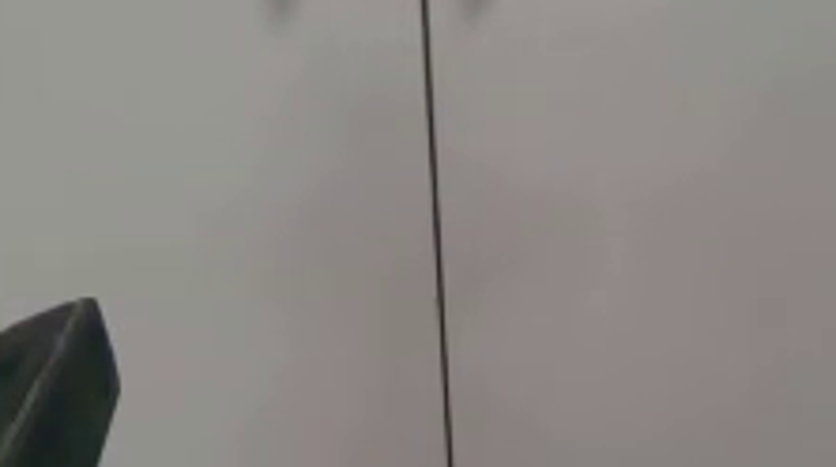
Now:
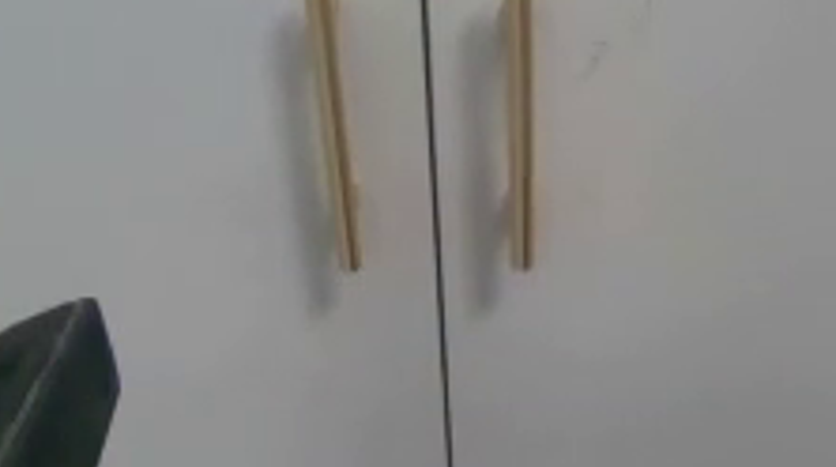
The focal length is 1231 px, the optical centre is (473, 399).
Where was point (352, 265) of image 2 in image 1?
out of view
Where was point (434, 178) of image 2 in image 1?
out of view
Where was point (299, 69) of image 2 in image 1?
out of view
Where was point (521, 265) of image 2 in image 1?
out of view
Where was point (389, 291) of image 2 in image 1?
out of view
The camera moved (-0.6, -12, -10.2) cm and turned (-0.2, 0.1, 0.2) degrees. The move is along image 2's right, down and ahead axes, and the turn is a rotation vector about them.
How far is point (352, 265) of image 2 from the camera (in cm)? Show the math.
Same point in image 1: out of view, so can't triangulate
Estimated depth ≈ 55.7 cm
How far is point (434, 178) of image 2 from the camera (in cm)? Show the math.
Same point in image 1: out of view, so can't triangulate
Estimated depth ≈ 56.3 cm
